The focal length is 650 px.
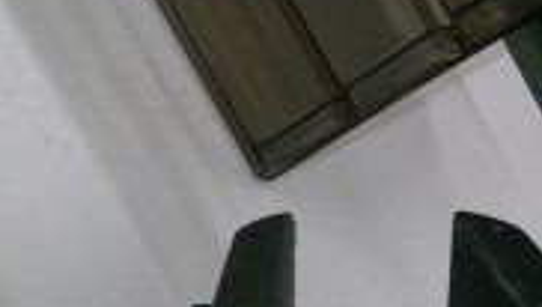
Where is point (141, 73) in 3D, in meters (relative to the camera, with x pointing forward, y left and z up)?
(0.178, 0.034, 0.021)

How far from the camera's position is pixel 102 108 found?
164mm

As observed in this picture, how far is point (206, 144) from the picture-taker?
0.182 m

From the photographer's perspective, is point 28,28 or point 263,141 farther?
point 263,141

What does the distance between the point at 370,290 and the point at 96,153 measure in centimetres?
9.7

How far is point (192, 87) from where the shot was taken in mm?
188

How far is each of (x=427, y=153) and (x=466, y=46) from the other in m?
0.128

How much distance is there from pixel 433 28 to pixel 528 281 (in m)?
0.086

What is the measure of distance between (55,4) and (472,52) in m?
0.102

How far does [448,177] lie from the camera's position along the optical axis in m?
0.274

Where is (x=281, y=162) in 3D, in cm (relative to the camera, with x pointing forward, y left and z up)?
(18.2, -0.3, -0.3)

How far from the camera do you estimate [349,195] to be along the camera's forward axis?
219 mm

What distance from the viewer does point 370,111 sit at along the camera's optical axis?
164mm

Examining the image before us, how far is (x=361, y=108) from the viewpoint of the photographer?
0.165 metres

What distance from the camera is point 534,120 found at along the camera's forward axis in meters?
0.387

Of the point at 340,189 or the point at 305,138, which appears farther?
the point at 340,189

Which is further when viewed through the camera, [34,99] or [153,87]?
[153,87]

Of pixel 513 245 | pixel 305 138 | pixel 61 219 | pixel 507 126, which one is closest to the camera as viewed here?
pixel 513 245

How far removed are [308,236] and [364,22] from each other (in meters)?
0.067

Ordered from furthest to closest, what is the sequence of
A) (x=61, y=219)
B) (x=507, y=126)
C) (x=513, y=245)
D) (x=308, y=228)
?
1. (x=507, y=126)
2. (x=308, y=228)
3. (x=61, y=219)
4. (x=513, y=245)

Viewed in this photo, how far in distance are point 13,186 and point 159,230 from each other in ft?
0.115

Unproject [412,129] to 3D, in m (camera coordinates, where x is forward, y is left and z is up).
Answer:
(0.271, -0.060, 0.010)

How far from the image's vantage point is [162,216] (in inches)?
6.30
